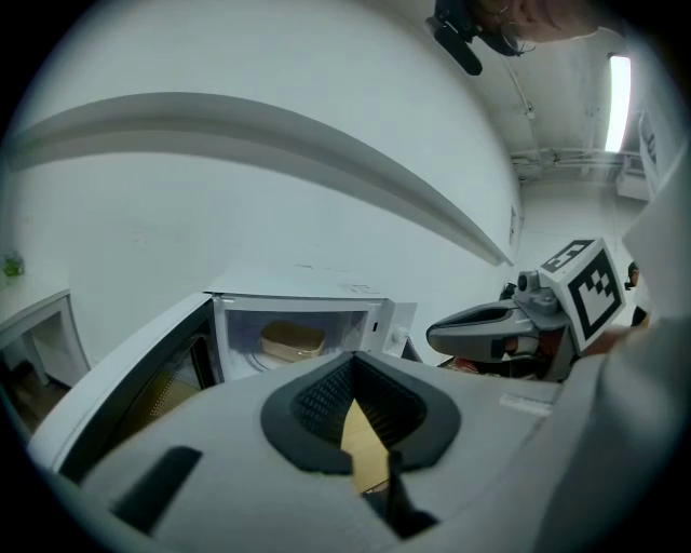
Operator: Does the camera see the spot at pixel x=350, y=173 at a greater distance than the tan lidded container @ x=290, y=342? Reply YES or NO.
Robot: YES
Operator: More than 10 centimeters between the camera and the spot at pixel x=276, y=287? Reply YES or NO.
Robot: YES
